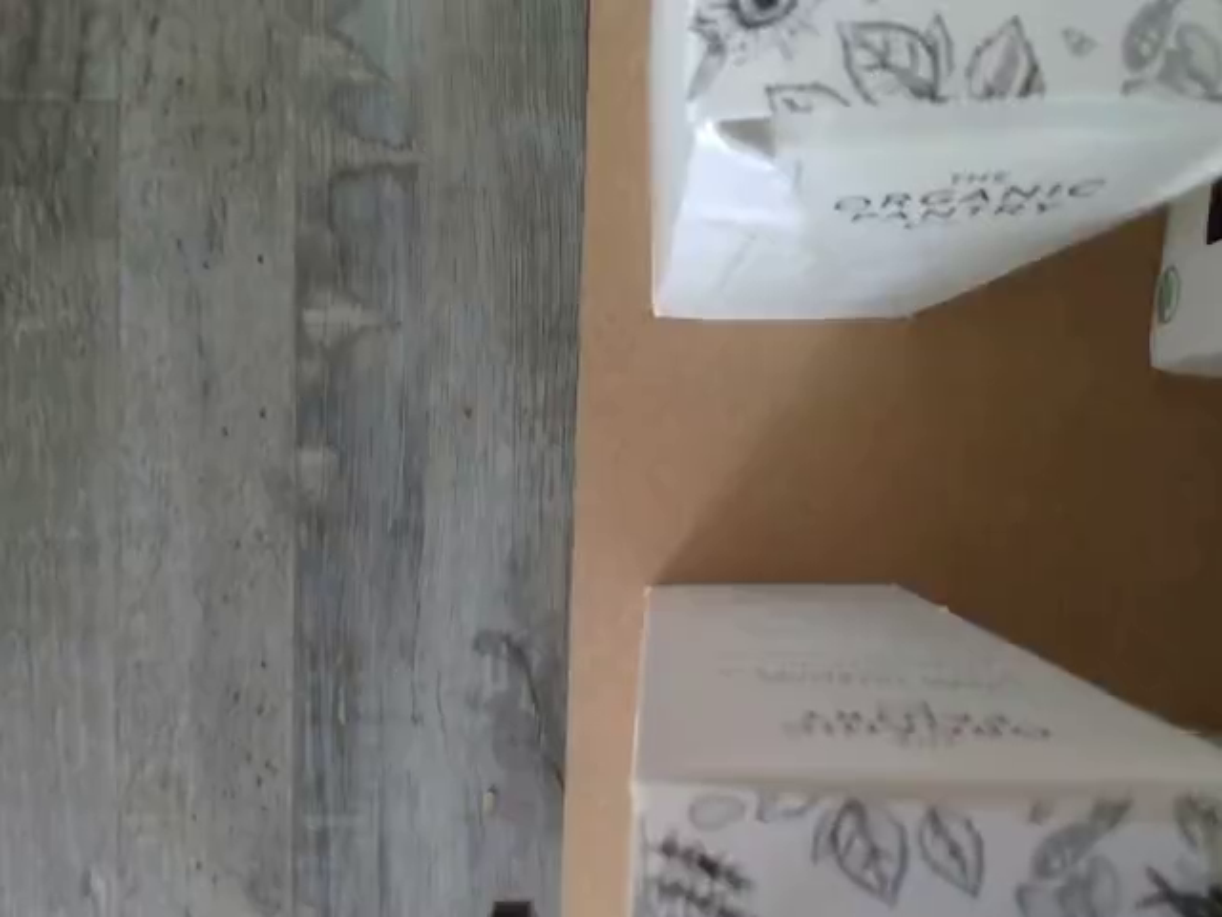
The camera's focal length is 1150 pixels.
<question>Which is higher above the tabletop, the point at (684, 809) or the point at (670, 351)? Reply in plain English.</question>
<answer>The point at (684, 809) is higher.</answer>
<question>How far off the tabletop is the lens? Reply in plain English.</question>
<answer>It's 29.8 cm up.</answer>
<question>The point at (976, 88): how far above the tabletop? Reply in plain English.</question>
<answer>Its height is 18.6 cm.</answer>
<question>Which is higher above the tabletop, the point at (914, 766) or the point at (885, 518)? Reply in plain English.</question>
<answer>It's the point at (914, 766).</answer>
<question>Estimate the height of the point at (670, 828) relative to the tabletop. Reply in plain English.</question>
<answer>It's 18.5 cm up.</answer>
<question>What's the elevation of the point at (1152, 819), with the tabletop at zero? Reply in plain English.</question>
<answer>Its height is 18.8 cm.</answer>
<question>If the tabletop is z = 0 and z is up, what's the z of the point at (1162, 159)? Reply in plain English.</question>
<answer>Its height is 17.4 cm.</answer>
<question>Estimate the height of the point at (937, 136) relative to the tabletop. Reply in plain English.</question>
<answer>Its height is 18.2 cm.</answer>
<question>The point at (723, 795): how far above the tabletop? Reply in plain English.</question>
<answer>Its height is 18.5 cm.</answer>
